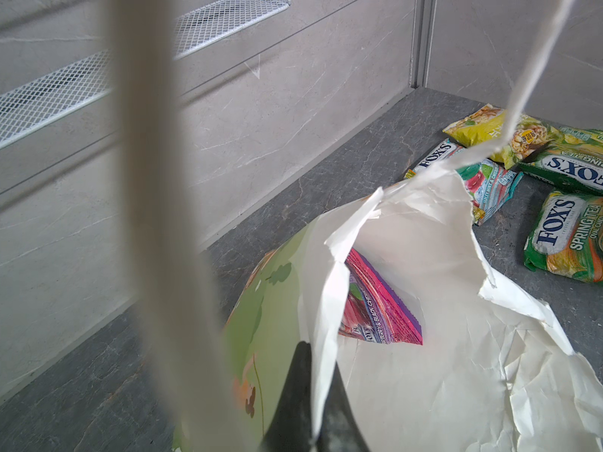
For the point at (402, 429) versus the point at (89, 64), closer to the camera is the point at (402, 429).
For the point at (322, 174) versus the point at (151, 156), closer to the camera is the point at (151, 156).
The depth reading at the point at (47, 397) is 39.9 centimeters.
